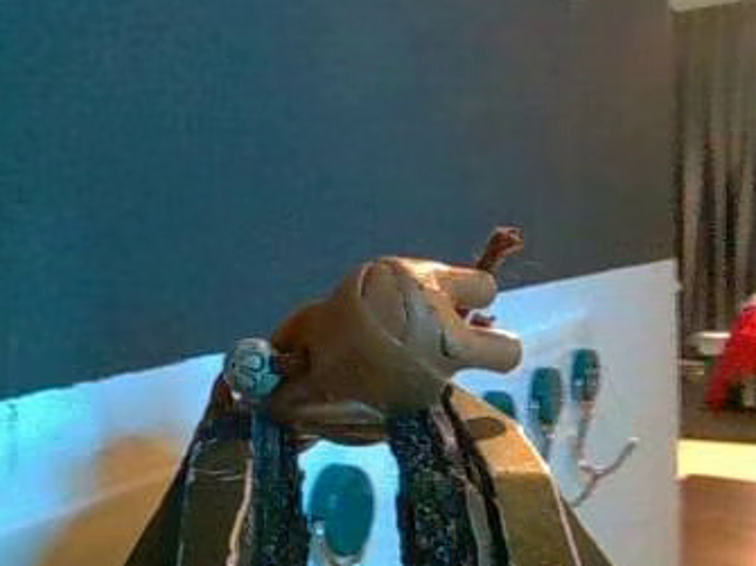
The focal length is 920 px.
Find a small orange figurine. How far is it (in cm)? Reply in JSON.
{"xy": [373, 350], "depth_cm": 9.3}
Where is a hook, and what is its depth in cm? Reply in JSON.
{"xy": [587, 361], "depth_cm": 34.5}
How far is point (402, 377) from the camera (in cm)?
9.3
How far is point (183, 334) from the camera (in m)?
0.163
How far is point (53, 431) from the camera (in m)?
0.136
